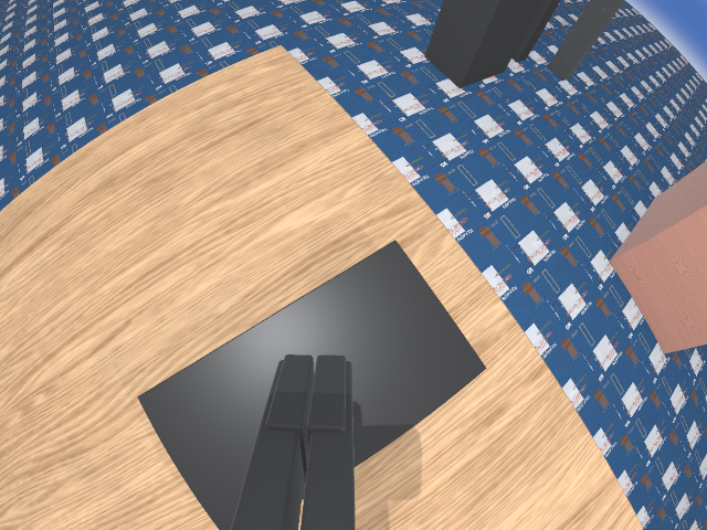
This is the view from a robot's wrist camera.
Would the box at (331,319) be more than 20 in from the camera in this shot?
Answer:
Nope.
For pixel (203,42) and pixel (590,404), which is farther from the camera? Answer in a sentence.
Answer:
Pixel (203,42) lies farther out.
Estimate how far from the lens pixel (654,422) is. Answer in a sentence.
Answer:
I'd estimate 38.4 in.
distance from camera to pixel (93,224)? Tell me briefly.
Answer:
Roughly 10.0 in from the viewpoint.
